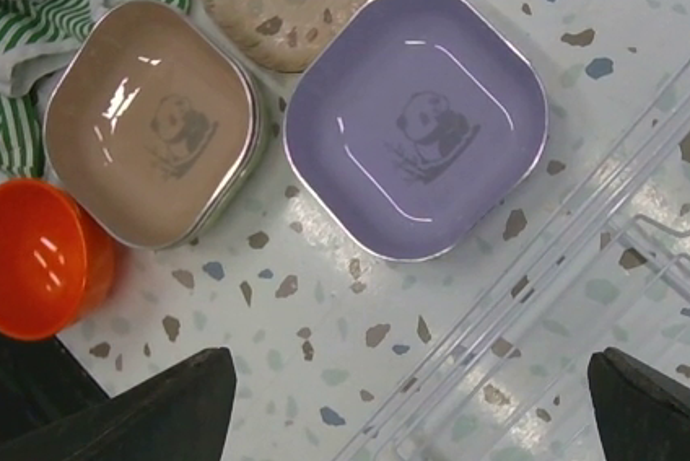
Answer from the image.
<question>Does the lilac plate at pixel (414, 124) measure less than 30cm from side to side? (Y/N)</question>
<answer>Y</answer>
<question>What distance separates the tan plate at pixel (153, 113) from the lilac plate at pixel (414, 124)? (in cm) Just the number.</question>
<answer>19.0</answer>
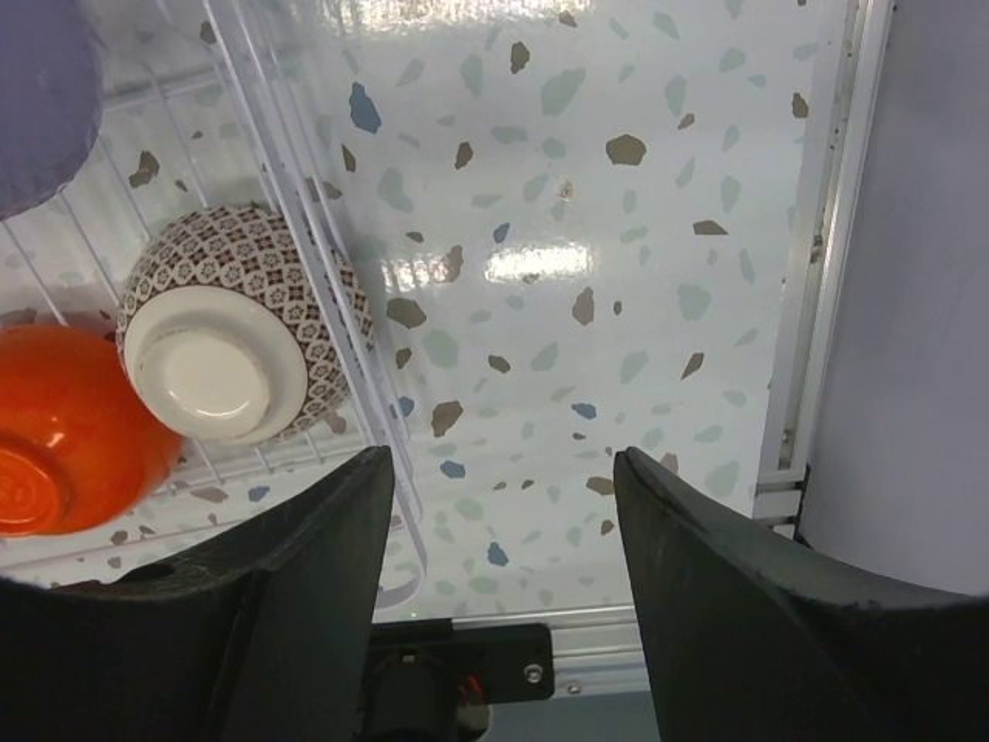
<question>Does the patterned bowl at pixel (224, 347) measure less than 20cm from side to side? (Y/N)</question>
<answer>Y</answer>
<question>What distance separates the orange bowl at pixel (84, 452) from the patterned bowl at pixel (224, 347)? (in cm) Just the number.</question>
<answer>9.7</answer>
